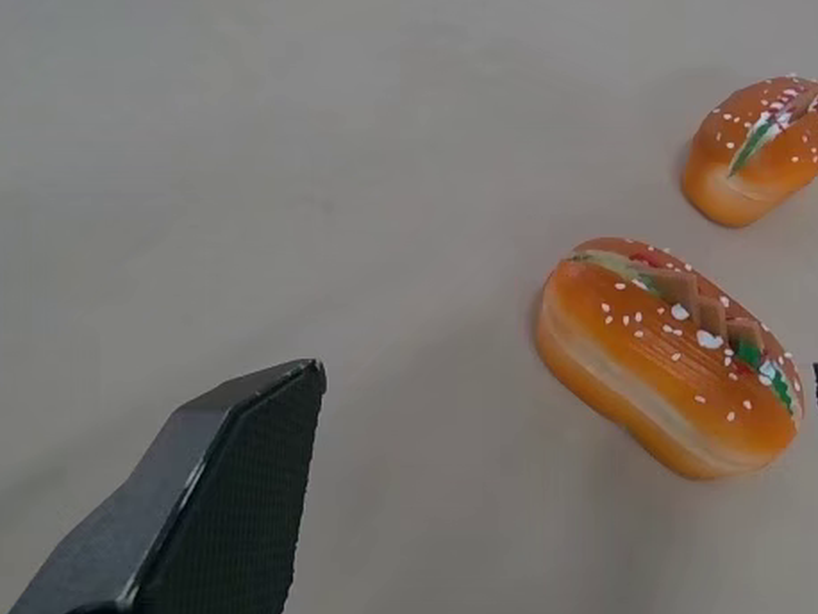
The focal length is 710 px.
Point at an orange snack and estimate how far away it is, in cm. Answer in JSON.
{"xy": [634, 332], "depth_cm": 18.9}
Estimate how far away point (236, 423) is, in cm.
7.2
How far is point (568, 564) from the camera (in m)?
0.168
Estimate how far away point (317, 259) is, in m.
0.202
